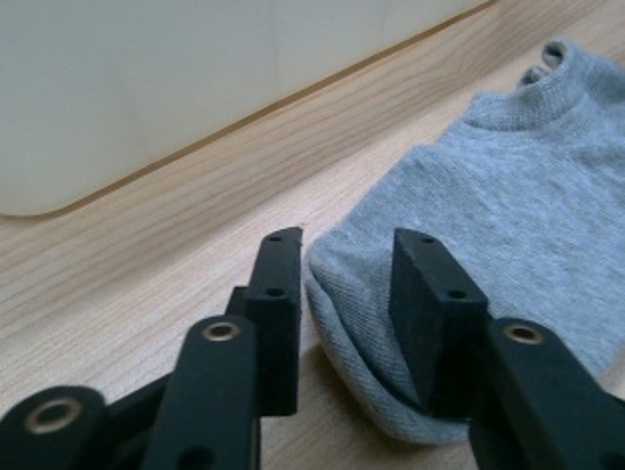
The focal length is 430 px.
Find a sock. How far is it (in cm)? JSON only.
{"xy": [532, 200], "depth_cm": 12.3}
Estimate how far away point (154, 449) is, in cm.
4.8
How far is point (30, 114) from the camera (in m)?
0.119
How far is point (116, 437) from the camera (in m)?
0.061
